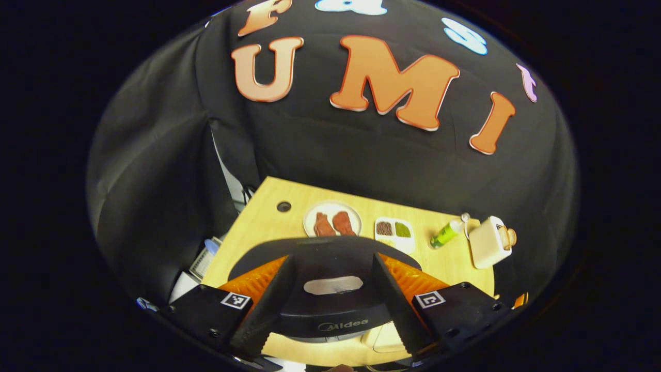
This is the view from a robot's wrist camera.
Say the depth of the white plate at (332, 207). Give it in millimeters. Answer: 616 mm
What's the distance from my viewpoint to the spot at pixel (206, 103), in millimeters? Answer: 543 mm
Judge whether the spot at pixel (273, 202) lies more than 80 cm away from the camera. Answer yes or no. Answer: No
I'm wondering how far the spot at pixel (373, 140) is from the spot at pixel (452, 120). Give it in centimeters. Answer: 28.3 cm
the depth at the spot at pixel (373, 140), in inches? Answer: 20.2 in
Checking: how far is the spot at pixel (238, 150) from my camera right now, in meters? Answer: 0.832 m
